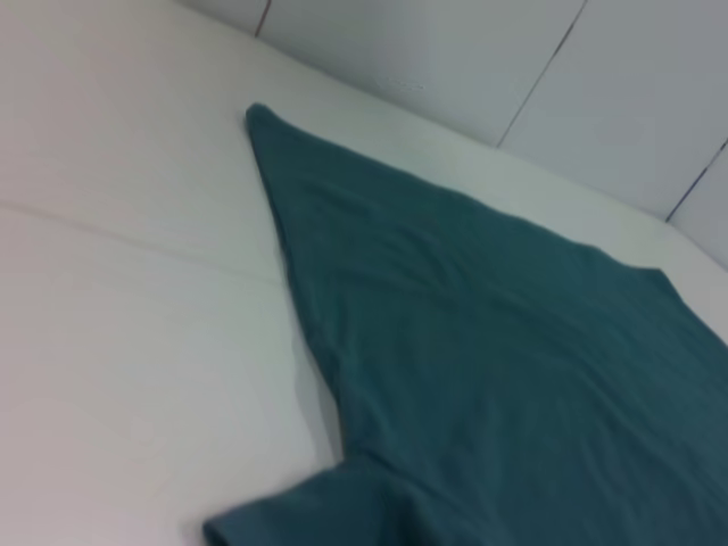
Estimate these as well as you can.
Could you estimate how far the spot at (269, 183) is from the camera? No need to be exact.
51 cm.

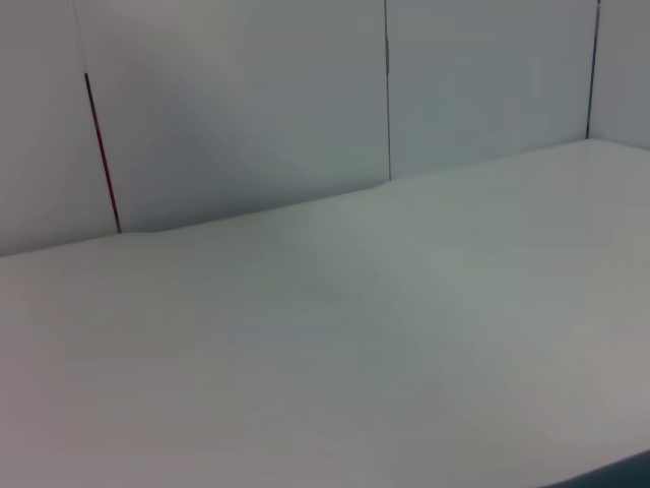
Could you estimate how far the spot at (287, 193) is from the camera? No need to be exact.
87 cm.

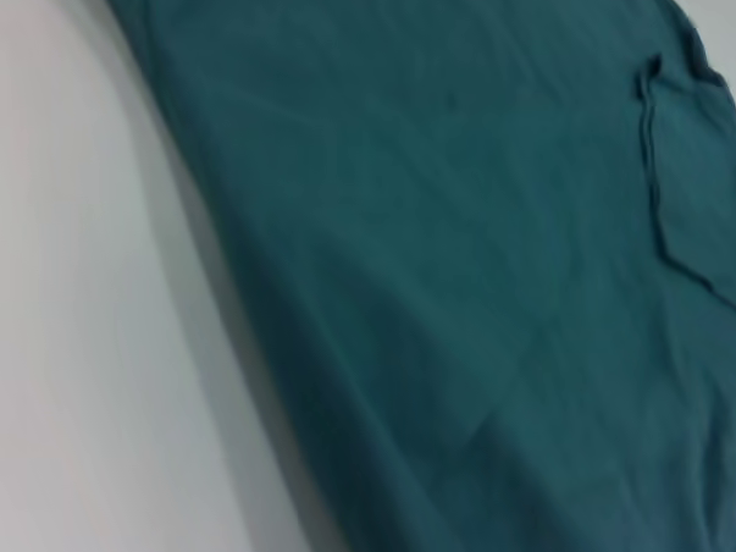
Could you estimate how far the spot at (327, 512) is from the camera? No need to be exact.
22 cm.

